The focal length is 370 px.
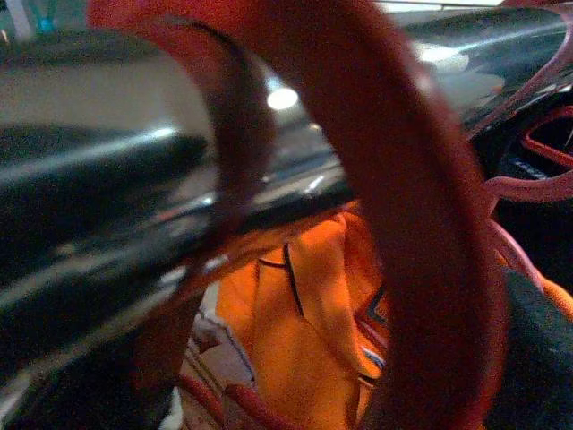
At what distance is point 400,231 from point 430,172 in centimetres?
1.1

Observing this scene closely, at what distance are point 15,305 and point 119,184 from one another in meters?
0.02

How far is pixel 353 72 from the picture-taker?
0.206 ft

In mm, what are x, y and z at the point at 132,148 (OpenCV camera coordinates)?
(-23, -10, 55)

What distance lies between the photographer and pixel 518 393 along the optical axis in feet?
0.20

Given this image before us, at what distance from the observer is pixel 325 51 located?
0.06 m

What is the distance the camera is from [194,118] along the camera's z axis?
0.198ft

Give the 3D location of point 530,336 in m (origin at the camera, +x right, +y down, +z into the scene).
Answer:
(0.043, 0.021, 0.063)

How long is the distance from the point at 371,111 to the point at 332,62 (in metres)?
0.01

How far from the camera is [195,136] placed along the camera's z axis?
0.198 ft

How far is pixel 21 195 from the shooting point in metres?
0.05

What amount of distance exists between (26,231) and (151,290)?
0.02 metres

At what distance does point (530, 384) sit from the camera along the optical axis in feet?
0.20

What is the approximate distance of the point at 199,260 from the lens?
6.6 cm

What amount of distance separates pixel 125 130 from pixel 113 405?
0.05m

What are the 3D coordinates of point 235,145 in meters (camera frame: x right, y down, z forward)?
(-0.009, -0.012, 0.064)

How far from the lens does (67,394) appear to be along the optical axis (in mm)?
62

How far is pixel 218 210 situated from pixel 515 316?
5.8 centimetres
